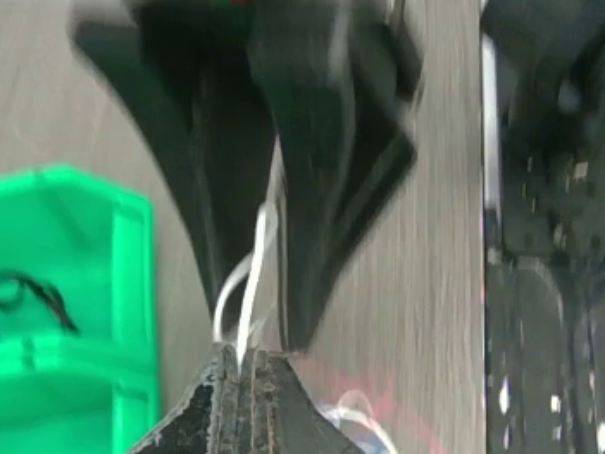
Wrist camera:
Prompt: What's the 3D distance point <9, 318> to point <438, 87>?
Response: 0.347 metres.

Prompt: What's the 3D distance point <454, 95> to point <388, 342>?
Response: 0.200 metres.

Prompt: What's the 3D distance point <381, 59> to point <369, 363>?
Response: 0.285 metres.

